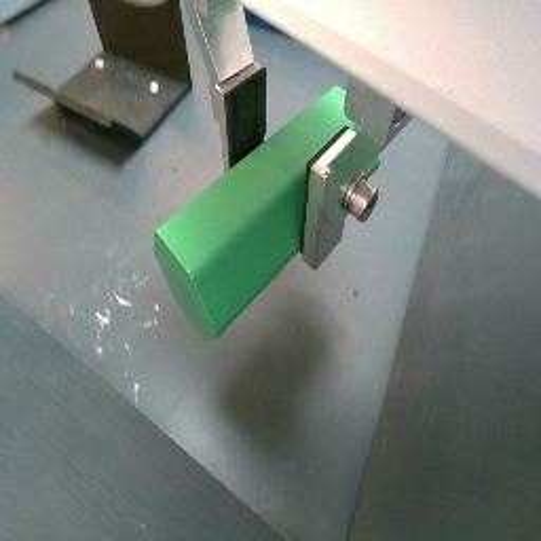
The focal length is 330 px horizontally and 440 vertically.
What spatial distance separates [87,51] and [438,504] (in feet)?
1.496

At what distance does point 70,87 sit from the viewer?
1.102 ft

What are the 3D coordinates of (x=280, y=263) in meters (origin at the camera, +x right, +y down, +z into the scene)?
(0.006, -0.002, 0.134)

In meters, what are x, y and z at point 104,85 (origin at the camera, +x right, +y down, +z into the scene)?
(-0.164, -0.143, 0.336)

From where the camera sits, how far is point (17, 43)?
39.2 cm

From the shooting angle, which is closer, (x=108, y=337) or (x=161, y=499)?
(x=161, y=499)

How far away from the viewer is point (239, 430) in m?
0.189

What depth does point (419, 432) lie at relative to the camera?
0.517 ft

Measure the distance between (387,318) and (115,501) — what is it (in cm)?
17.3

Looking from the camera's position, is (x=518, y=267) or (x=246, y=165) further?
(x=518, y=267)

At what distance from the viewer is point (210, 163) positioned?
29.1 centimetres

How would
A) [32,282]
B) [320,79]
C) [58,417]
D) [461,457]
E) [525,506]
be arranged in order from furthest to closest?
[320,79], [32,282], [58,417], [461,457], [525,506]

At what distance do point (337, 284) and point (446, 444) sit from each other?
10.5 cm

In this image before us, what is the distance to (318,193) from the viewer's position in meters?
0.117

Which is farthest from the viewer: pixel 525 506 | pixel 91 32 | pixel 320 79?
pixel 91 32

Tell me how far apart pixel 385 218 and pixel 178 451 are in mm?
193

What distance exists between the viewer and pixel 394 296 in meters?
0.226

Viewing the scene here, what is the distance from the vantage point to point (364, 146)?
11.6cm

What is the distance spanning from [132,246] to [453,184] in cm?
24.9

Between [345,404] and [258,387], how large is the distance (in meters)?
0.052

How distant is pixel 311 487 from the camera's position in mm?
174

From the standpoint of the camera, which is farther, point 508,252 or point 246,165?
point 508,252

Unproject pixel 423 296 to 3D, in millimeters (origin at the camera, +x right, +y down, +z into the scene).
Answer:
(101, 13, 208)
